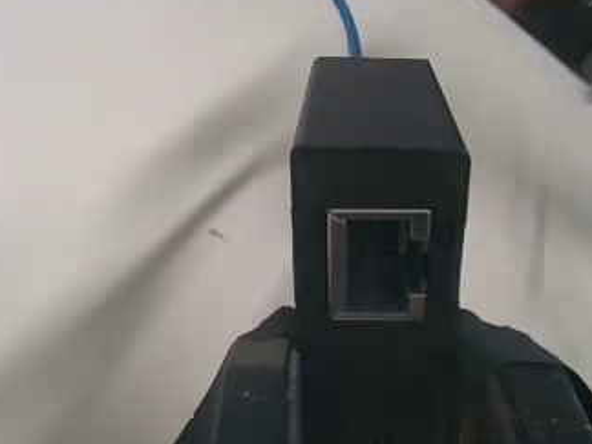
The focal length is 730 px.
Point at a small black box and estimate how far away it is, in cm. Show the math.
Pixel: (377, 158)
Opposite edges: (296, 295), (457, 295)
Apparent span = 457 - 296 = 161 px
Real span ≈ 1.9 cm
Distance = focal length × real span / apparent span = 730 × 1.9 / 161 = 8.6 cm
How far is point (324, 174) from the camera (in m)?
0.084
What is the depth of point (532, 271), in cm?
33.3
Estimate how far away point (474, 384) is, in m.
0.080
